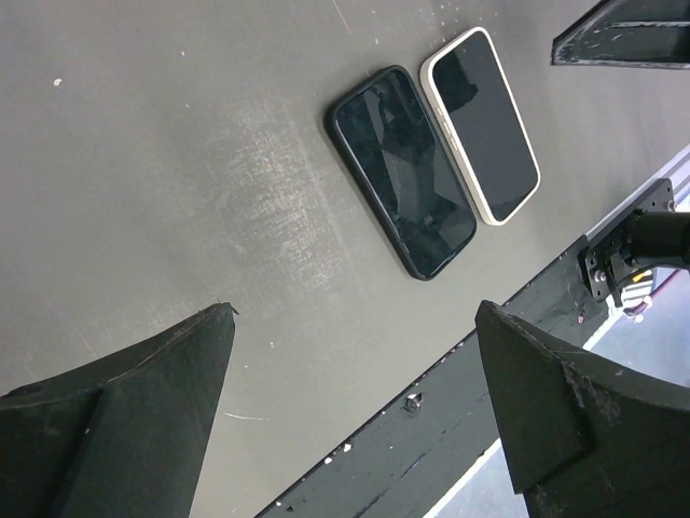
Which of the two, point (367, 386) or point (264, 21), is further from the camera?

Point (367, 386)

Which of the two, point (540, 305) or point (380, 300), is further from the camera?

Point (540, 305)

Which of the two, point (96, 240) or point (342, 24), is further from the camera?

Point (342, 24)

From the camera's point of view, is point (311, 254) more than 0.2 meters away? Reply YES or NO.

YES

